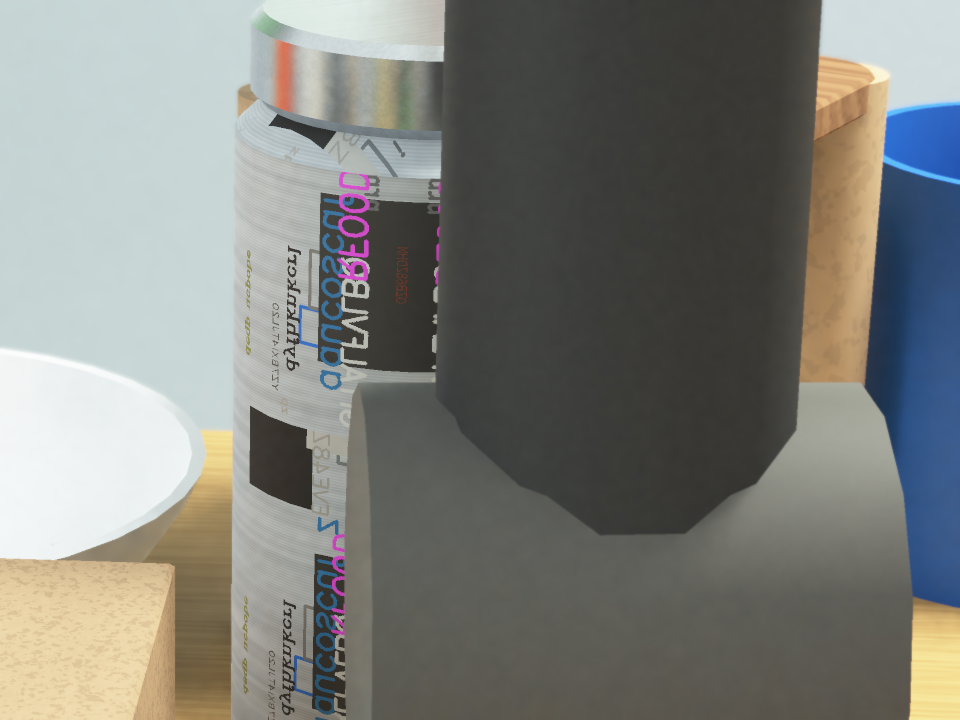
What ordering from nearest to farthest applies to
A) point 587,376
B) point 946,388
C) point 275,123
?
point 587,376
point 275,123
point 946,388

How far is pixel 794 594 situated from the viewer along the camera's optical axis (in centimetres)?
34.9

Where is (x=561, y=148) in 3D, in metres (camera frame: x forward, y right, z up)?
(0.339, 0.010, 0.025)

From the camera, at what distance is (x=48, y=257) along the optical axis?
10.055 feet

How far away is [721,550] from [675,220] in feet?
0.136

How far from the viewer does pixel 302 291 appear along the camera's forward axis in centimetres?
46.0

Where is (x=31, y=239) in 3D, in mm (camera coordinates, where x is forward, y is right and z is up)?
(3126, -486, 131)

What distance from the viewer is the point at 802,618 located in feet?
1.146

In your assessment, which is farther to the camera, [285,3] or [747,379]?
[285,3]

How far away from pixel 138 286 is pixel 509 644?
265.8cm

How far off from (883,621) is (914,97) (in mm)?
3615

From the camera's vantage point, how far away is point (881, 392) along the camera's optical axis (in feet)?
2.070

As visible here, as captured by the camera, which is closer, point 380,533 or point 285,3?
point 380,533

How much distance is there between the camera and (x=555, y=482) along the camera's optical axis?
35.0 cm

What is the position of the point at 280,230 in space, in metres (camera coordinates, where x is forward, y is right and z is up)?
(0.460, -0.032, 0.021)

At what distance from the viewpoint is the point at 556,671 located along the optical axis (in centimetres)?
34.7

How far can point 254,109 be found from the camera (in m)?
0.473

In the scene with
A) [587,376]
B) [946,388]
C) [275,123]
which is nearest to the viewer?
[587,376]

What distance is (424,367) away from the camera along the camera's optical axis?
1.501 feet

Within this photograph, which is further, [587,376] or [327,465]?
[327,465]

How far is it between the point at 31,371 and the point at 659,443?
331 millimetres

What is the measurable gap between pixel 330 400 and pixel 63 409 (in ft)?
0.651

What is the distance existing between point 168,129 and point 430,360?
318.1 centimetres
